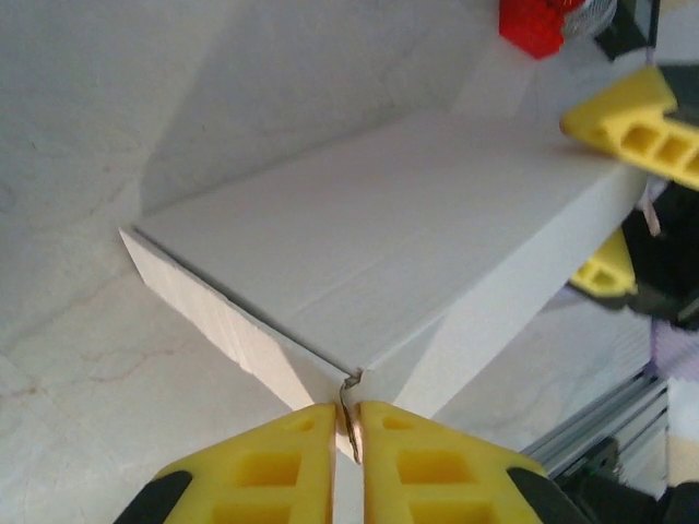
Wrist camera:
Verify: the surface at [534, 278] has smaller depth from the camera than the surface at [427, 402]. No.
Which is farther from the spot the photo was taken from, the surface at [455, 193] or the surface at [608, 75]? surface at [608, 75]
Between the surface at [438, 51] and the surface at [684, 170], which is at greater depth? surface at [438, 51]
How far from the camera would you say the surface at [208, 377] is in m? 0.200
